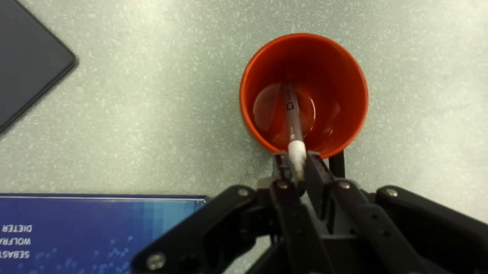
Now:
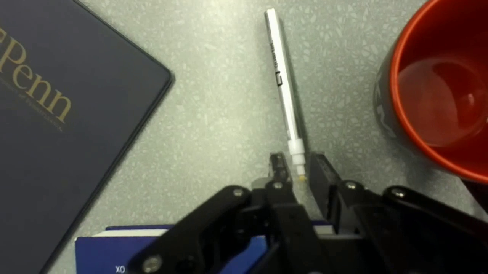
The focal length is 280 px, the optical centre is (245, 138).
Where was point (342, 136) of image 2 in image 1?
[213, 131]
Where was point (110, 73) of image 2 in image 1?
[10, 44]
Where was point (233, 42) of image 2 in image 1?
[137, 43]
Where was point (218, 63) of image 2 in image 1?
[121, 58]
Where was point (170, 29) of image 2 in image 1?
[81, 19]
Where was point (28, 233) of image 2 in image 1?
out of view
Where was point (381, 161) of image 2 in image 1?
[238, 153]
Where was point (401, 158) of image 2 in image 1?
[251, 153]
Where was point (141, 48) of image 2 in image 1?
[48, 29]
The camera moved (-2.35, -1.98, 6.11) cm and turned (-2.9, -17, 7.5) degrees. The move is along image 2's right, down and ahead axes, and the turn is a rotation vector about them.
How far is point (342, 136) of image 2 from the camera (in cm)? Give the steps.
Match in image 1: (213, 131)
Lens distortion: small
Corrected for the turn = (213, 131) rotated by (2.9, 17, -7.5) degrees = (295, 115)
Parallax in x = 295 - 342 = -47 px
Pixels from centre = 295 - 245 = 50 px
Depth = (focal length · move right - pixels from centre · move ahead) / parallax = (280 · (-2.35) - 50 · 6.11) / (-47) = (-658 - 305.5) / (-47) = -963.5 / (-47) = 20.5 cm
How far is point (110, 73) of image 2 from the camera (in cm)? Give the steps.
Match in image 1: (10, 44)
Lens distortion: small
Corrected for the turn = (10, 44) rotated by (2.9, 17, -7.5) degrees = (115, 68)
Parallax in x = 115 - 110 = 5 px, too small to triangulate
Depth ≈ 24.8 cm
